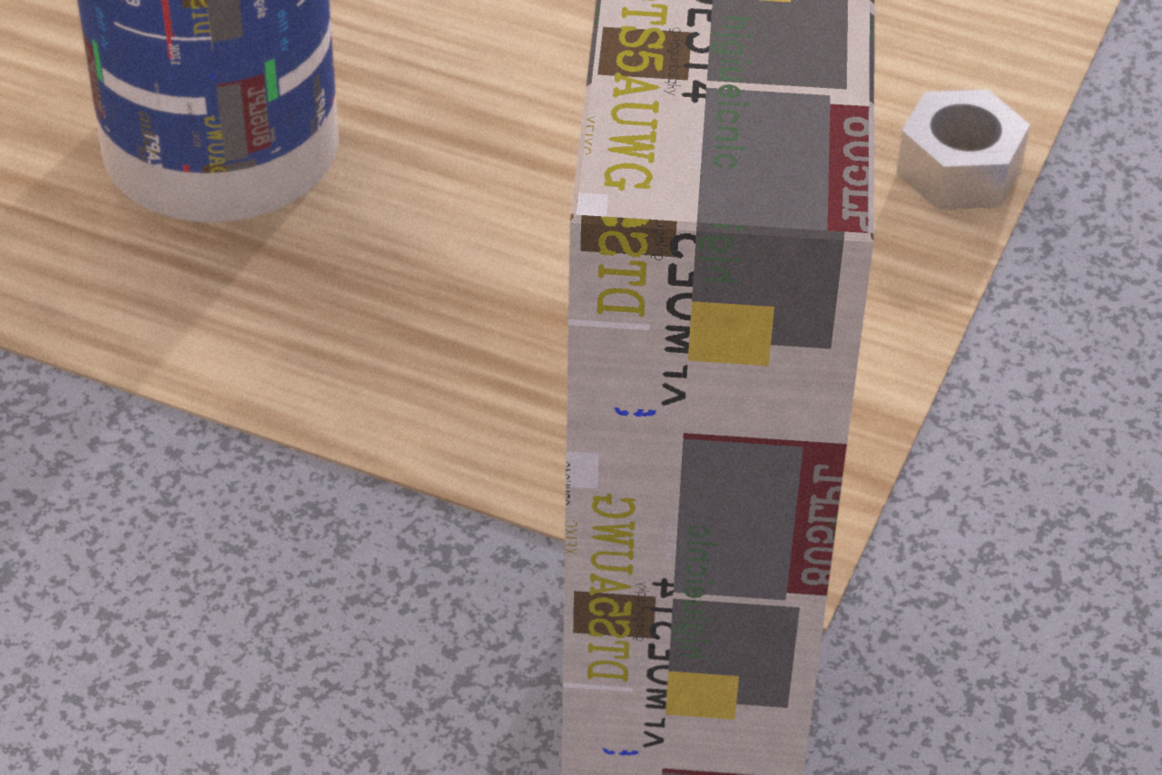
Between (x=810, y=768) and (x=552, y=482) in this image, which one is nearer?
(x=810, y=768)

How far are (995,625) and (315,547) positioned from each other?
0.137 meters

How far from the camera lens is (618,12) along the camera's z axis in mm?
376

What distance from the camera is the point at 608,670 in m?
0.418

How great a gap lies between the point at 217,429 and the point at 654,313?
0.217 metres

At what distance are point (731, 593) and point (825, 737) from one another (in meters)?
0.113

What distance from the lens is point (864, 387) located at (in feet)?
1.859

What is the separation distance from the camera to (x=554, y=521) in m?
0.540

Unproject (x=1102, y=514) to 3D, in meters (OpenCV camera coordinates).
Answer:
(0.107, 0.026, 0.545)

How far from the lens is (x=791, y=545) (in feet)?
1.287

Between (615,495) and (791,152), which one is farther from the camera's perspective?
(615,495)

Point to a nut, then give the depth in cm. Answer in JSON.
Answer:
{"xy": [967, 130], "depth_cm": 61.5}

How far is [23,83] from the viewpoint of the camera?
0.631 meters

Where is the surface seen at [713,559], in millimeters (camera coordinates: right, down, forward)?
(20, 26, 396)

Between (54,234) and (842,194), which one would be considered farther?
(54,234)

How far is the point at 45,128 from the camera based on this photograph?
62.0 centimetres

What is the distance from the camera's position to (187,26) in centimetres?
55.7
